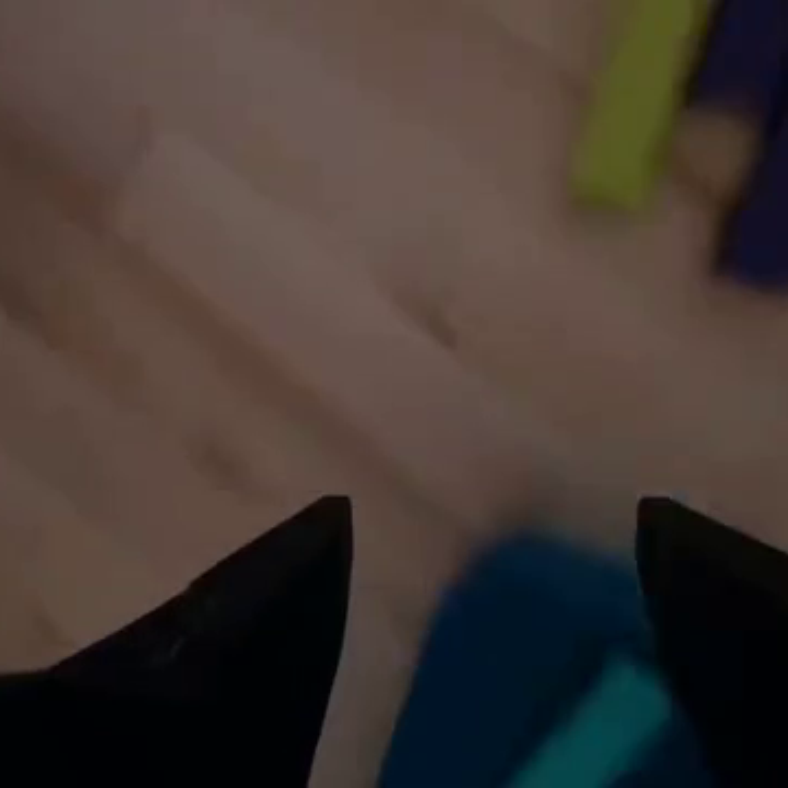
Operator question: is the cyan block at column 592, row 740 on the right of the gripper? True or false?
True.

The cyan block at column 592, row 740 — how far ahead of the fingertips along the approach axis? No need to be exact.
0.08 meters.

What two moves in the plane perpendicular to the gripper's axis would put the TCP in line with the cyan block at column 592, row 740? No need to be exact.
0.04 meters right, then 0.13 meters down.

